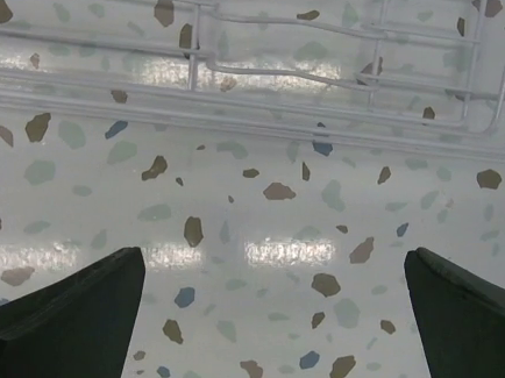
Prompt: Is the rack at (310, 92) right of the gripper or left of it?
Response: Right

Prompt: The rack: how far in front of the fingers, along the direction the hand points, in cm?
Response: 16.2 cm

